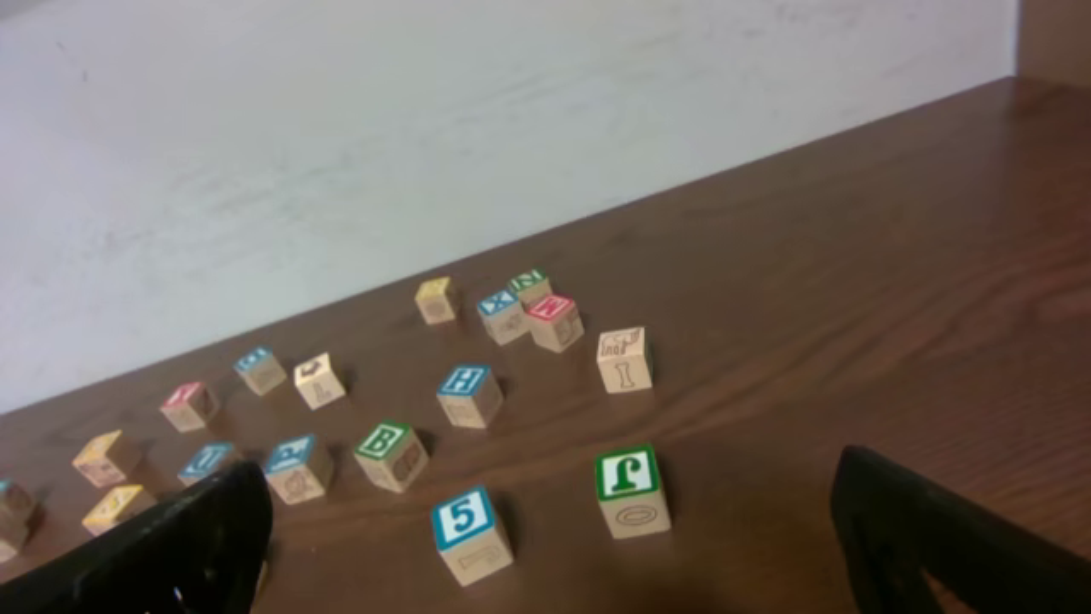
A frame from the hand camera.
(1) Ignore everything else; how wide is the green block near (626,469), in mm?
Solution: 30 millimeters
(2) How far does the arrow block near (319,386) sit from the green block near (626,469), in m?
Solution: 0.285 meters
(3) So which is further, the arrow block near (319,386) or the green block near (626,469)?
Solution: the arrow block
